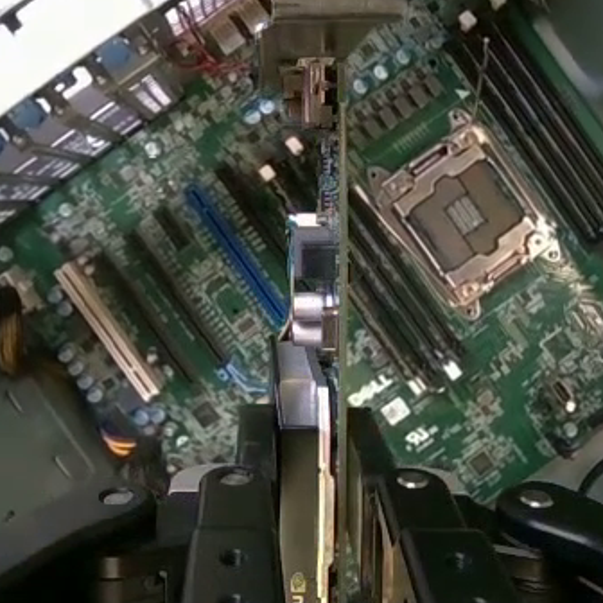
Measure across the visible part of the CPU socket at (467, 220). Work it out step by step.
Actual span ≈ 8.1 cm
Opposite edges: (422, 156), (507, 276)
Span in pixels = sqrt((507 - 422)^2 + (276 - 156)^2) = 147 px
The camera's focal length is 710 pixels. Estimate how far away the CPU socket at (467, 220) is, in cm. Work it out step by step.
Depth = focal length * actual span / span in pixels = 710 * 8.1 / 147 = 39.1 cm
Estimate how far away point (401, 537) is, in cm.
9.9
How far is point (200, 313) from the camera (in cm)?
39.2
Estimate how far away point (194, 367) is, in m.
0.392
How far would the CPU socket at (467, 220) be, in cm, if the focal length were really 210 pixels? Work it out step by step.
Depth = focal length * actual span / span in pixels = 210 * 8.1 / 147 = 11.6 cm
